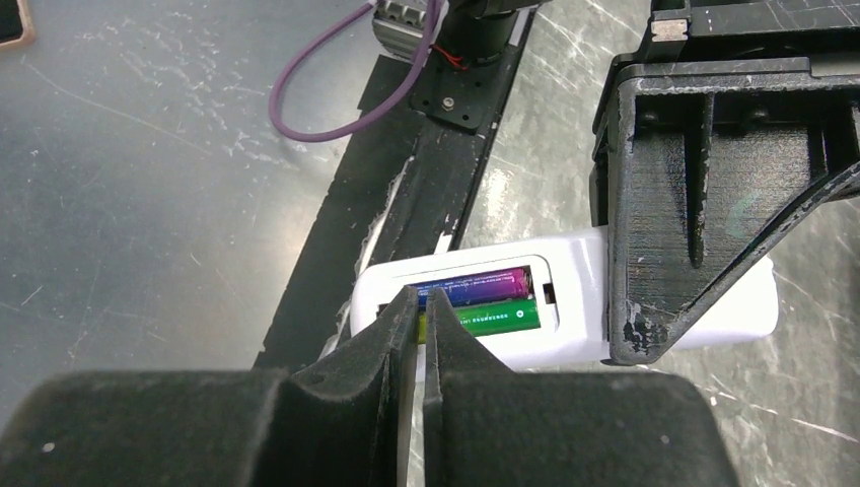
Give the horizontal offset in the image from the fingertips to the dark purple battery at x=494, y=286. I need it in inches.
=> 1.0 inches to the right
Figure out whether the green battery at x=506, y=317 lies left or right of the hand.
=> right
